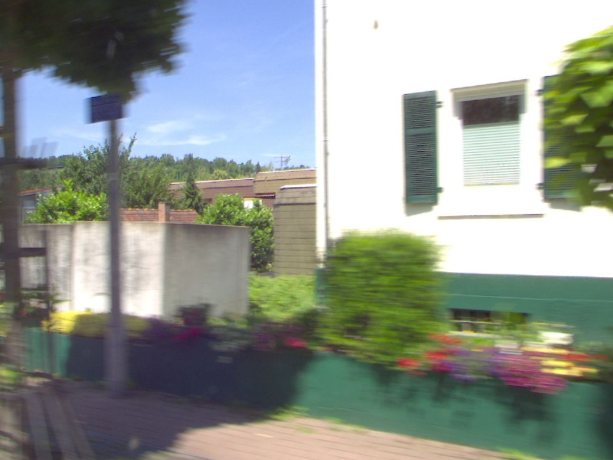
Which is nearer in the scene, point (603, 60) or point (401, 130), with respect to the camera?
point (603, 60)

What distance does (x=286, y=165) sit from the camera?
193 feet

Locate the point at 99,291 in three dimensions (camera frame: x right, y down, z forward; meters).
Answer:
(-3.04, 0.88, 8.48)

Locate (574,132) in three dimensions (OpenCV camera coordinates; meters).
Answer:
(2.20, -0.79, 5.37)

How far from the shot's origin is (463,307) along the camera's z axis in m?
8.67

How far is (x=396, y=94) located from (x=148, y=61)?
6330 millimetres

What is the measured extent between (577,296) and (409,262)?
507 centimetres

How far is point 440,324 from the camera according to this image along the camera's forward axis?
4.28 metres

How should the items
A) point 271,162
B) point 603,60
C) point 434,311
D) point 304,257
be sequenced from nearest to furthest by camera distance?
point 434,311 → point 603,60 → point 304,257 → point 271,162

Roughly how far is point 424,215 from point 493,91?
187cm

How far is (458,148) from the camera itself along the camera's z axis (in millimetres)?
8952

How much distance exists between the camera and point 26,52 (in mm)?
2970

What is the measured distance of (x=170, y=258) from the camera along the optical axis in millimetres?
8161

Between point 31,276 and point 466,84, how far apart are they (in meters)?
7.03

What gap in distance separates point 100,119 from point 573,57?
3.96m

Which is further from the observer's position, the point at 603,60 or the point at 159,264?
the point at 159,264

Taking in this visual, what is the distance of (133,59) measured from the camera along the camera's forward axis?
3.28m

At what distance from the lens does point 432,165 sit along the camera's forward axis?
8842mm

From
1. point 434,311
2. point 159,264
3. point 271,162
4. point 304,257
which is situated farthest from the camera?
point 271,162

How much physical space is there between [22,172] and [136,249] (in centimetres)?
535

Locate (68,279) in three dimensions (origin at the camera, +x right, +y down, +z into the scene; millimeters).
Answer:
(-3591, 720, 8637)

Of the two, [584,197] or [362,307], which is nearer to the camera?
[362,307]

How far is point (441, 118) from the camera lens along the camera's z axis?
884cm
